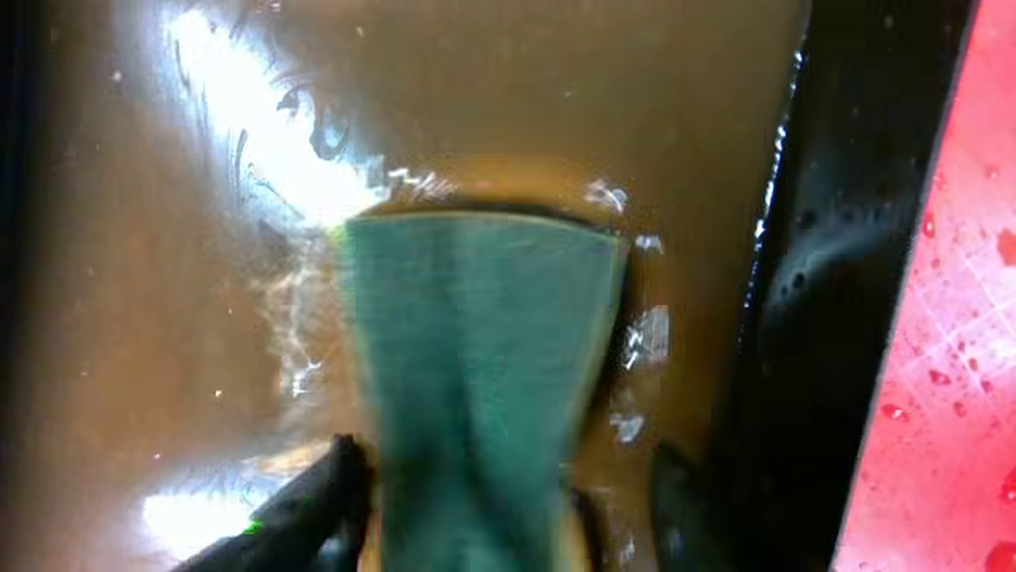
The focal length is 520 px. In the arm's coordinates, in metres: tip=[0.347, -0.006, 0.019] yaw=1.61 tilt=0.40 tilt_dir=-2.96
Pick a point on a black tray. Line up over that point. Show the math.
Black tray: at (826, 239)
Spot straight below the gripper: (504, 463)
Error right in the picture ≈ 0.058 m
Error up in the picture ≈ 0.043 m
Picture right, in the arm's axes = (cos(yaw), sin(yaw)) = (cos(1.61), sin(1.61)) = (-0.039, 0.999)
Picture up, in the arm's axes = (-sin(yaw), cos(yaw)) = (-0.999, -0.039)
Move = error right × picture right + error up × picture up = 0.058 × (-0.039, 0.999) + 0.043 × (-0.999, -0.039) = (-0.045, 0.056) m
Target = tip + move = (0.347, -0.006) + (-0.045, 0.056) = (0.302, 0.050) m
Distance to move = √((-0.045)² + 0.056²) = 0.072 m
Lined up before the move (within 0.02 m)? 0.072 ≥ 0.02, so no
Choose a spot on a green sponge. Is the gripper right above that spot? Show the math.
Green sponge: at (475, 366)
Spot straight below the gripper: (504, 463)
Error right in the picture ≈ -0.005 m
Error up in the picture ≈ 0.019 m
Picture right, in the arm's axes = (cos(yaw), sin(yaw)) = (cos(1.61), sin(1.61)) = (-0.039, 0.999)
Picture up, in the arm's axes = (-sin(yaw), cos(yaw)) = (-0.999, -0.039)
Move = error right × picture right + error up × picture up = -0.005 × (-0.039, 0.999) + 0.019 × (-0.999, -0.039) = (-0.019, -0.006) m
Target = tip + move = (0.347, -0.006) + (-0.019, -0.006) = (0.328, -0.012) m
Distance to move = √((-0.019)² + (-0.006)²) = 0.01992 m
Lined up (within 0.02 m)? 0.01992 < 0.02, so yes
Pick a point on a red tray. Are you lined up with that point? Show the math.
Red tray: at (953, 396)
Spot straight below the gripper: (504, 463)
Error right in the picture ≈ 0.101 m
Error up in the picture ≈ 0.008 m
Picture right, in the arm's axes = (cos(yaw), sin(yaw)) = (cos(1.61), sin(1.61)) = (-0.039, 0.999)
Picture up, in the arm's axes = (-sin(yaw), cos(yaw)) = (-0.999, -0.039)
Move = error right × picture right + error up × picture up = 0.101 × (-0.039, 0.999) + 0.008 × (-0.999, -0.039) = (-0.012, 0.101) m
Target = tip + move = (0.347, -0.006) + (-0.012, 0.101) = (0.335, 0.095) m
Distance to move = √((-0.012)² + 0.101²) = 0.102 m
Lined up (within 0.02 m)? 0.102 ≥ 0.02, so no
